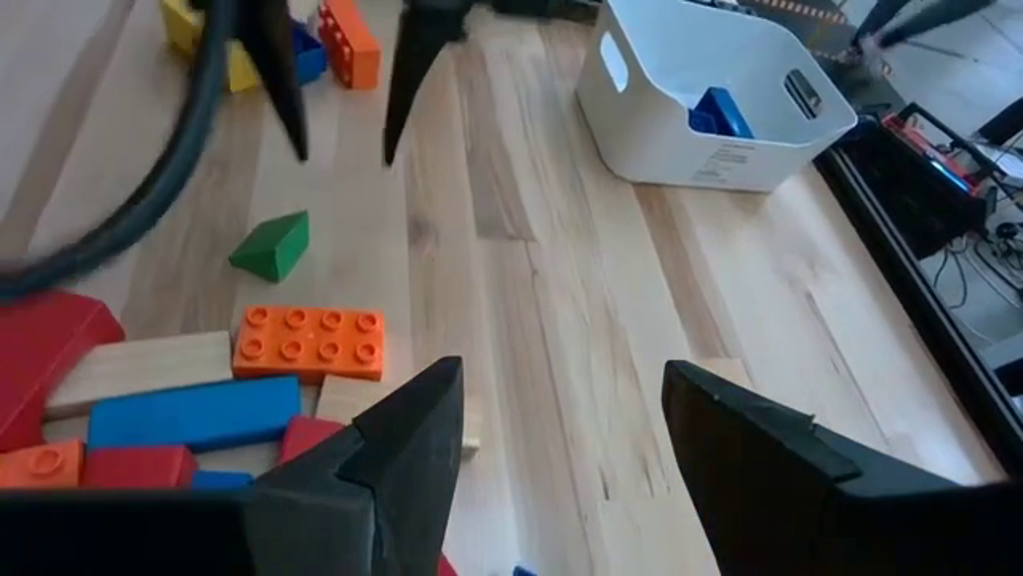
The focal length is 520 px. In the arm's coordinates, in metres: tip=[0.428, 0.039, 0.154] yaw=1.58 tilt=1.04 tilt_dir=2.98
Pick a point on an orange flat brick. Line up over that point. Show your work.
Orange flat brick: pixel (309, 340)
Spot straight below the gripper: (446, 541)
Error right in the image ≈ -0.074 m
Error up in the image ≈ 0.076 m
Image right, in the arm's axes = (cos(yaw), sin(yaw)) = (cos(1.58), sin(1.58)) = (-0.009, 1.000)
Image up, in the arm's axes = (-sin(yaw), cos(yaw)) = (-1.000, -0.009)
Move = error right · image right + error up · image up = -0.074 · (-0.009, 1.000) + 0.076 · (-1.000, -0.009) = (-0.075, -0.075) m
Target = tip + move = (0.428, 0.039) + (-0.075, -0.075) = (0.353, -0.036) m
Distance to move = √((-0.075)² + (-0.075)²) = 0.106 m
Lined up before the move (within 0.02 m)? 0.106 ≥ 0.02, so no
